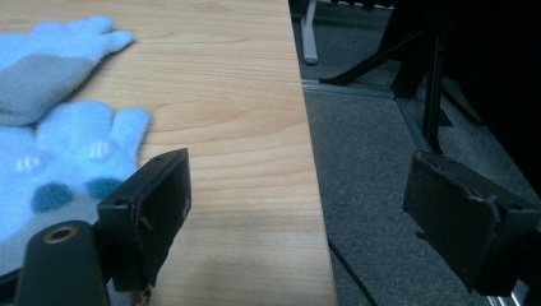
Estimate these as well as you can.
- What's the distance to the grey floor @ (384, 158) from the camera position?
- Around 40.6 inches.
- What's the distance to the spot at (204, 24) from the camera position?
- Around 10.2 inches.
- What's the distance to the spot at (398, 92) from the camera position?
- Around 50.3 inches.
